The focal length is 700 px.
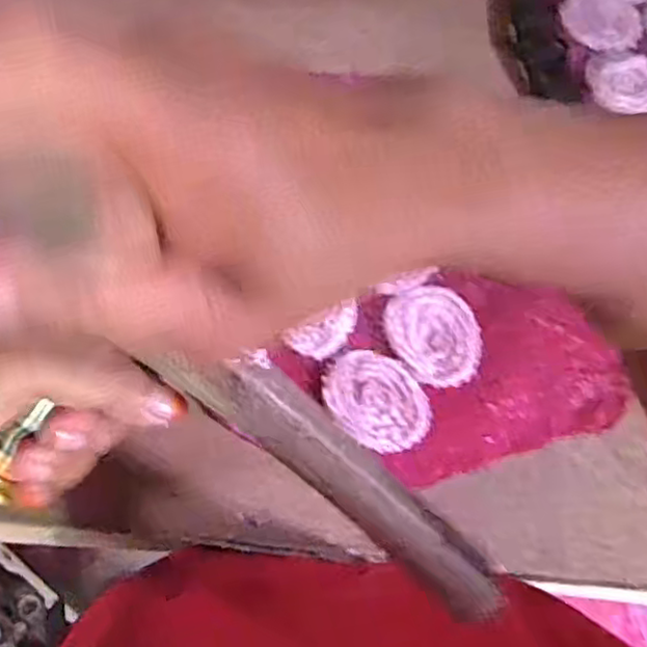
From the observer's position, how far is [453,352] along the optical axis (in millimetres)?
612

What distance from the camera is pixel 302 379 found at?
570 millimetres

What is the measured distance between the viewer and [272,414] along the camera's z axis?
218 mm

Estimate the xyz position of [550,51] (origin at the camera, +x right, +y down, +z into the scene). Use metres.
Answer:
(0.214, -0.274, 0.747)

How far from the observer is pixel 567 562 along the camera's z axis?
573 mm

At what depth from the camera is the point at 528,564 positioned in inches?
22.35

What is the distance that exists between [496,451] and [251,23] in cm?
47.7

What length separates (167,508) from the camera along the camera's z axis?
1.735 feet

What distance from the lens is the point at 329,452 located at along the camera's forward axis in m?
0.221

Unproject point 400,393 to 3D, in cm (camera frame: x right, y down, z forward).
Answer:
(5.2, 5.3, 58.9)

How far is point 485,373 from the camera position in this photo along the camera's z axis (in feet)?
2.020

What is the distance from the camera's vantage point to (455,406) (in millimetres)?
599

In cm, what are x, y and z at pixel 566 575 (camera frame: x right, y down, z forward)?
(16.3, 17.9, 57.0)
